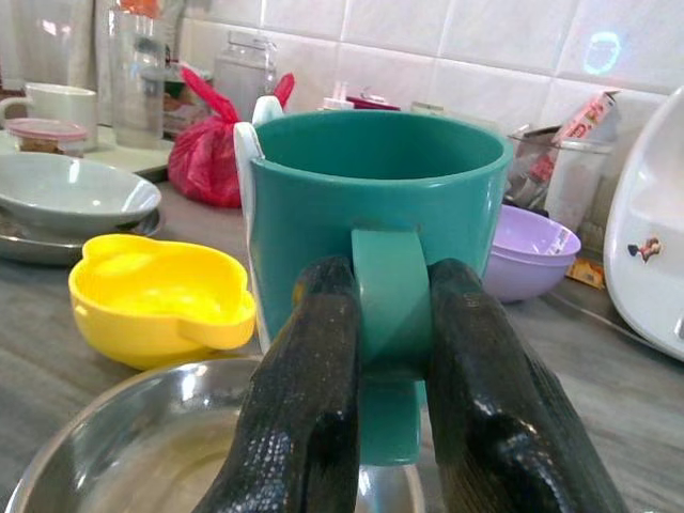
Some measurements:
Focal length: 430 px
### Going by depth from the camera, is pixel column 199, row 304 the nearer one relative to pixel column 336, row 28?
Yes.

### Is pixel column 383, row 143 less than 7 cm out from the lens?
No.

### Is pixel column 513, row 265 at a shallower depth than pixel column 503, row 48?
Yes.

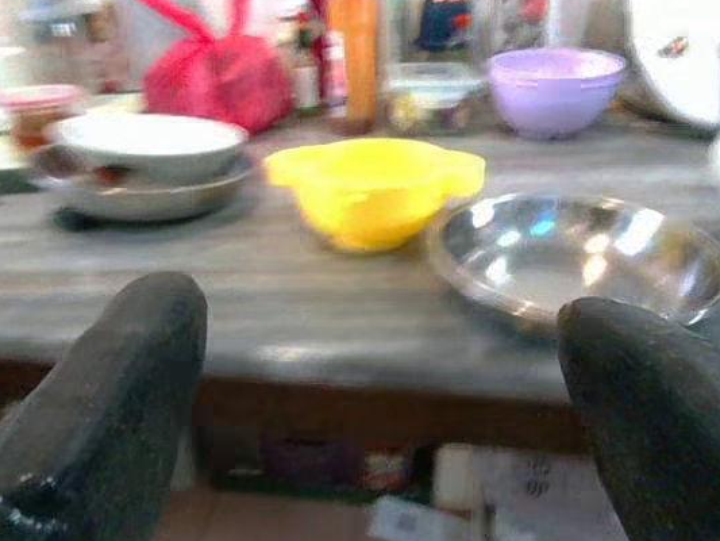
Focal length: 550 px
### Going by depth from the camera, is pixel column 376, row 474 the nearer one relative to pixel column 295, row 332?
No.

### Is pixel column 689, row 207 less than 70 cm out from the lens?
Yes.

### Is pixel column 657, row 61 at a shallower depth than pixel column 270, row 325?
No.

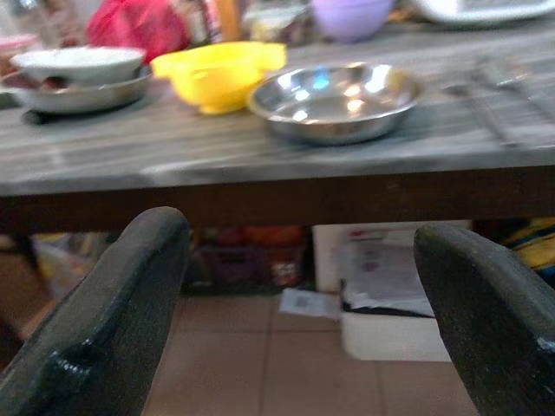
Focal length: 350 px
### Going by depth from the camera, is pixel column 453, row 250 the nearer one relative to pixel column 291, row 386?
Yes.

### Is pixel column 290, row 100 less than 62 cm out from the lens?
Yes.

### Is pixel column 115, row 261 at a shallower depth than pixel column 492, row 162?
Yes.

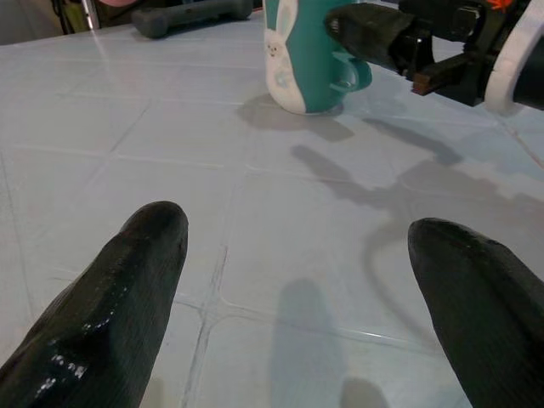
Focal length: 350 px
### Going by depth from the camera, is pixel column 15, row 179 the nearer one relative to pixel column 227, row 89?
Yes.

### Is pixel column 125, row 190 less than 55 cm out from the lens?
Yes.

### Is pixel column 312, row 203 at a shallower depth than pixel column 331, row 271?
No.

